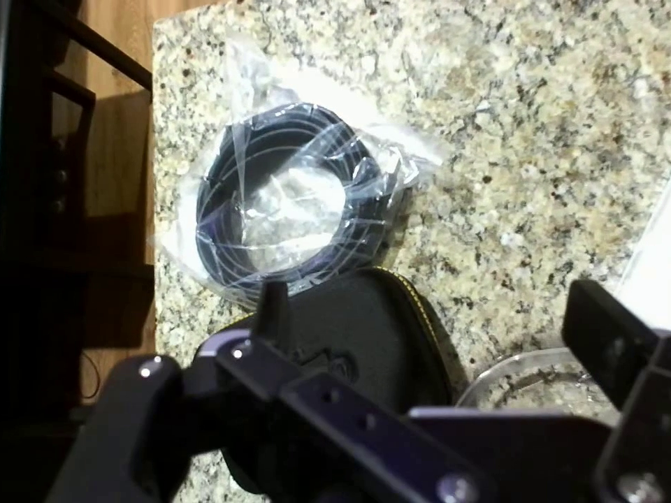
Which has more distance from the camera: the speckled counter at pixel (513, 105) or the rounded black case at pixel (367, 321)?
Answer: speckled counter
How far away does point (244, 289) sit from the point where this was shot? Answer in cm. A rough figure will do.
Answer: 31
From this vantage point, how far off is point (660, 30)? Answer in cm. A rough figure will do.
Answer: 30
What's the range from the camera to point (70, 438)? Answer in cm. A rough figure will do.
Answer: 143
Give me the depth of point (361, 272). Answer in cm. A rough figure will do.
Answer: 29
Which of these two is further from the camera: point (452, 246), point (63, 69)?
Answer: point (63, 69)
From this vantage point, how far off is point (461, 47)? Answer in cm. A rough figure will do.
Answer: 33
